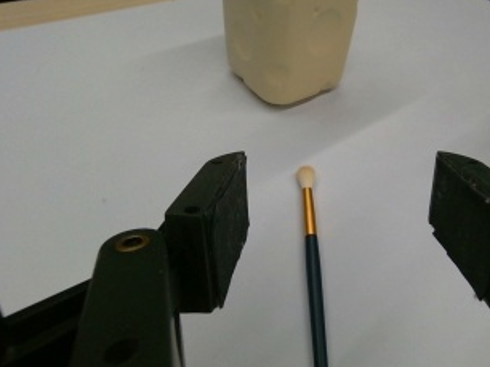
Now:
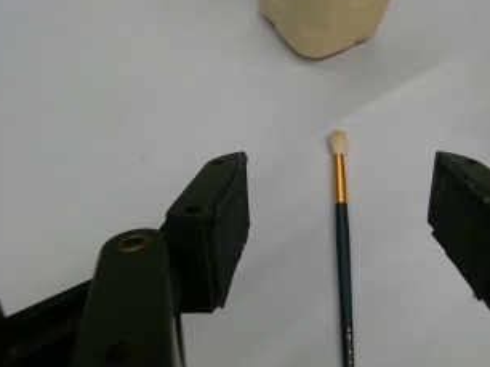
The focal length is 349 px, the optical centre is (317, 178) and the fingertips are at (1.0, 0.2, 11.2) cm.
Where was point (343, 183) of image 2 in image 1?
[312, 216]
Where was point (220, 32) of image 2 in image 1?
[191, 89]
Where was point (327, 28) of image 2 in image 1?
[289, 73]
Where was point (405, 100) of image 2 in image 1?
[373, 138]
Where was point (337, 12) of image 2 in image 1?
[297, 57]
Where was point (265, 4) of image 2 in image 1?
[233, 61]
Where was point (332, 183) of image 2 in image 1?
[301, 216]
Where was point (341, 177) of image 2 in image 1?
[310, 210]
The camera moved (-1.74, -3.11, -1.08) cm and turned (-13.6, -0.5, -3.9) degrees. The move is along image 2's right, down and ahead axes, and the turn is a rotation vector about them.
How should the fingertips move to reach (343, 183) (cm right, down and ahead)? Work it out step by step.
Same point in image 1: (312, 216)
Lens distortion: small
Corrected for the turn = (312, 216) rotated by (13.6, 0.5, 3.9) degrees = (315, 132)
Shift in y = 132 - 183 = -51 px
Pixels from centre = 132 - 178 = -46 px
Depth = (focal length * move down - pixels from centre * move ahead) / shift = (349 * (-3.11) - (-46) * (-1.08)) / (-51) = (-1085.39 - 49.68) / (-51) = -1135.07 / (-51) = 22.3 cm
Right of the camera = (x - centre x) * depth / focal length = (343 - 317) * 22.3 / 349 = 1.7 cm
Down from the camera = (y - centre y) * depth / focal length = (183 - 178) * 22.3 / 349 = 0.3 cm
Offset = (right, down, depth) - fingertips = (1.7, 0.3, 22.3) - (1.0, 0.2, 11.2) = (0.7, 0.1, 11.1) cm
If I closed now, would that point be between the fingertips? no
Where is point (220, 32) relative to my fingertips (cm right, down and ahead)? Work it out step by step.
Same point in image 1: (191, 89)
Lens distortion: small
Corrected for the turn = (191, 89) rotated by (13.6, 0.5, 3.9) degrees = (192, -16)
Shift in y = -16 - 32 = -48 px
Pixels from centre = -16 - 178 = -194 px
Depth = (focal length * move down - pixels from centre * move ahead) / shift = (349 * (-3.11) - (-194) * (-1.08)) / (-48) = (-1085.39 - 209.52) / (-48) = -1294.91 / (-48) = 27.0 cm
Right of the camera = (x - centre x) * depth / focal length = (220 - 317) * 27.0 / 349 = -7.5 cm
Down from the camera = (y - centre y) * depth / focal length = (32 - 178) * 27.0 / 349 = -11.3 cm
Offset = (right, down, depth) - fingertips = (-7.5, -11.3, 27.0) - (1.0, 0.2, 11.2) = (-8.5, -11.5, 15.8) cm
If I closed now, would that point be between the fingertips? no
